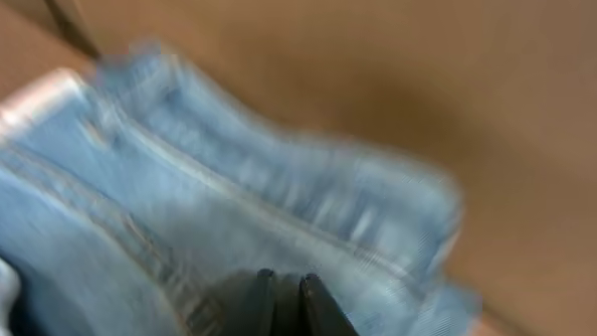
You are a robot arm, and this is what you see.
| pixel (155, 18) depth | 8.4 inches |
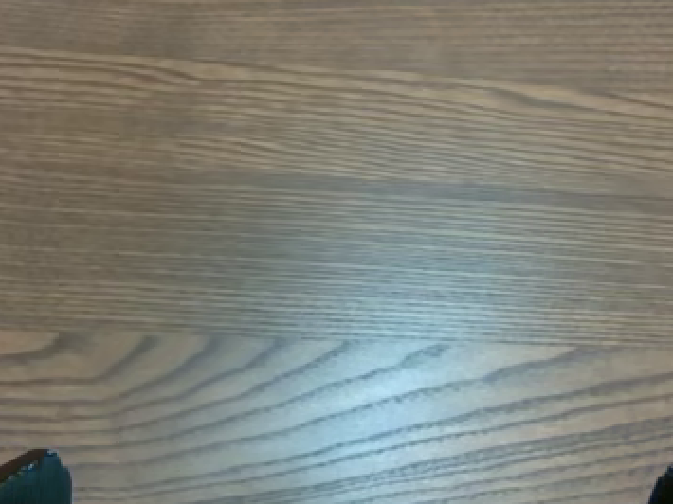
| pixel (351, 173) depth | 13.3 inches |
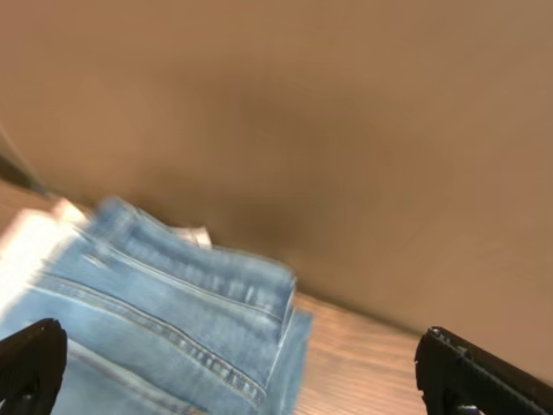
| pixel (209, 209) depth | 12.7 inches |
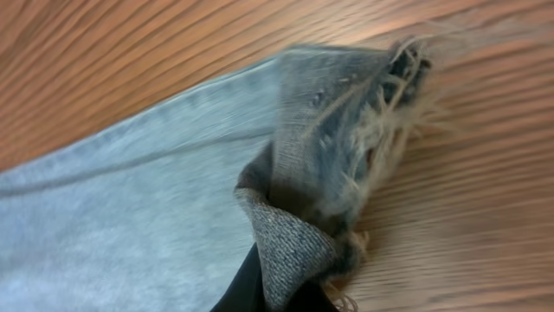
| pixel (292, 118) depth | 6.5 inches |
